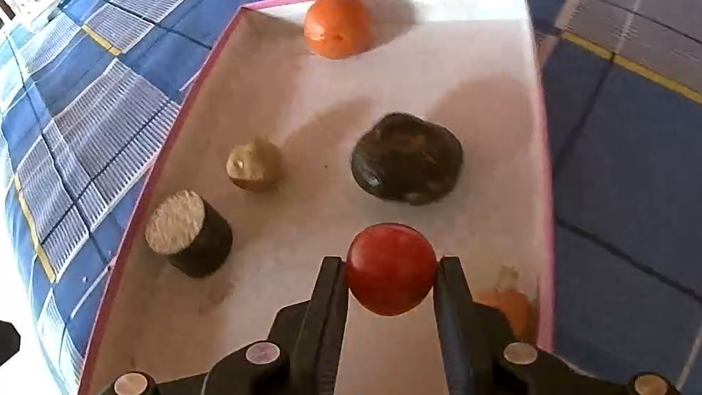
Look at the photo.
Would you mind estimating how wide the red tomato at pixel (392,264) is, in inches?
About 0.9 in across.
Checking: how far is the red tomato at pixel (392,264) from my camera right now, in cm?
The red tomato at pixel (392,264) sits about 10.5 cm away.
